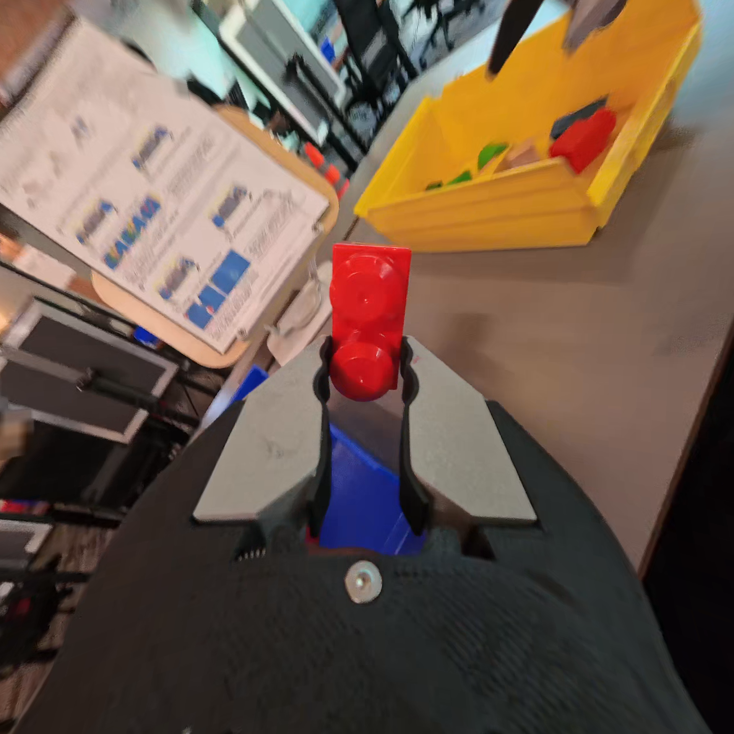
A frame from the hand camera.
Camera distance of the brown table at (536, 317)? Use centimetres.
29.2 cm
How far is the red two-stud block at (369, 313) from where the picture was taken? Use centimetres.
11.6 cm
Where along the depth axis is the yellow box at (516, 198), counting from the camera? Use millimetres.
276 mm
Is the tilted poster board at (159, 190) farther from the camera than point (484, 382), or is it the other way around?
The tilted poster board at (159, 190)
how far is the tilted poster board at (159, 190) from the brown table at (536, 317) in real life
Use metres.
0.530 m
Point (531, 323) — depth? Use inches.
11.5 in
